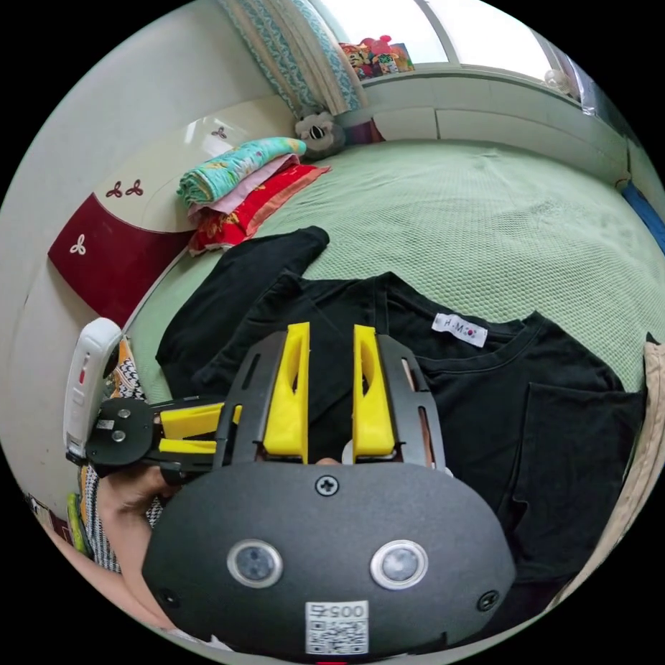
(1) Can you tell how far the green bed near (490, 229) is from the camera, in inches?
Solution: Roughly 9.6 in.
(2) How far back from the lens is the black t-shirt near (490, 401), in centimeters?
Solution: About 14.3 cm.
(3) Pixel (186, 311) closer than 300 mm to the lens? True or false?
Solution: false
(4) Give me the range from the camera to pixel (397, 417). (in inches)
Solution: 2.6 in, roughly.
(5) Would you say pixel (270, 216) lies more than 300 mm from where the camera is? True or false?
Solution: true
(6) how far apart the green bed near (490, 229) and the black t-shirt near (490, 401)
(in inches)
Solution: Estimated: 10.9 in.
